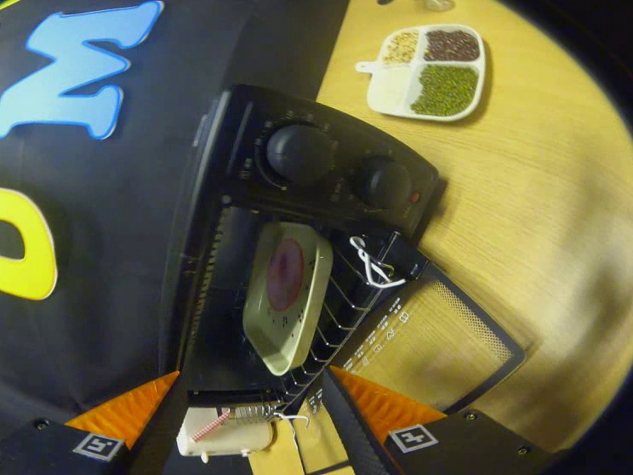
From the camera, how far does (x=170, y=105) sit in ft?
1.130

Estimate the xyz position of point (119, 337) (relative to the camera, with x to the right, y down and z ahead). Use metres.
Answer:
(-0.452, 0.266, 0.476)

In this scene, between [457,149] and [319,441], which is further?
[319,441]

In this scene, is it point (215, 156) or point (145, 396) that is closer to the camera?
point (145, 396)

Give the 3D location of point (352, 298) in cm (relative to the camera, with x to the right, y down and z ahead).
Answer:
(2.9, 5.1, 20.3)

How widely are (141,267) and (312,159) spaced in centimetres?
47.9

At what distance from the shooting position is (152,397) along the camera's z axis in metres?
0.088

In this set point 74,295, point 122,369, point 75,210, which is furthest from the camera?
point 122,369

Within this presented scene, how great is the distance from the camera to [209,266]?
164 mm

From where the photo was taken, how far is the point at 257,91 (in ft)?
0.401

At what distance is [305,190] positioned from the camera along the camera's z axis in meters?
0.162

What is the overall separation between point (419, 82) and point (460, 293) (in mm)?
226

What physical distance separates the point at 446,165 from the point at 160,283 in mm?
541

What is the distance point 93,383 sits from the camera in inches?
18.41

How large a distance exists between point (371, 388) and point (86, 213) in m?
0.517

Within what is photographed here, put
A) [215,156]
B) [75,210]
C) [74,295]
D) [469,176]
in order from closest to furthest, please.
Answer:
[215,156], [469,176], [75,210], [74,295]

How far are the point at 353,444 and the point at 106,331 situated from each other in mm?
643

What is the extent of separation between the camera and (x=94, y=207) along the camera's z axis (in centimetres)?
36.2

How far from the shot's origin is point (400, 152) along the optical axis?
0.177 m

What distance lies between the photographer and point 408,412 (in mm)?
87

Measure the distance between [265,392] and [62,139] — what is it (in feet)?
1.784

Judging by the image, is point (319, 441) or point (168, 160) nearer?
point (319, 441)

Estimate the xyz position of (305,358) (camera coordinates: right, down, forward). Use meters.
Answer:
(-0.006, 0.126, 0.230)
